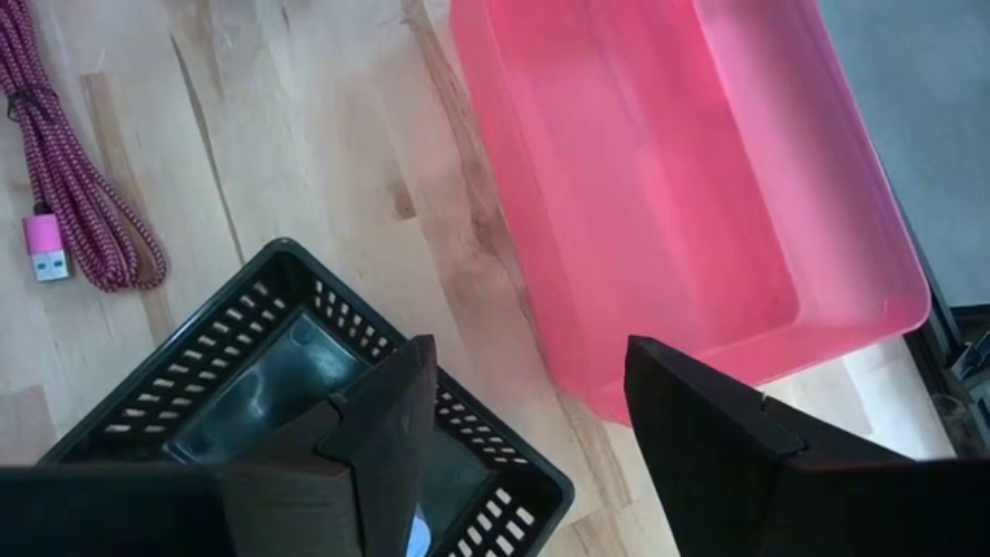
Q1. Camera distance of the pink bin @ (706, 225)? Answer in cm.
A1. Roughly 30.2 centimetres.

Q2. Tell the distance of the fingers tips to the black basket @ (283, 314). Answer in cm.
A2. Roughly 15.8 centimetres.

Q3. How far does the pink bin sit to either side of the jaws? Answer in cm.
A3. Right: 11.7 centimetres.

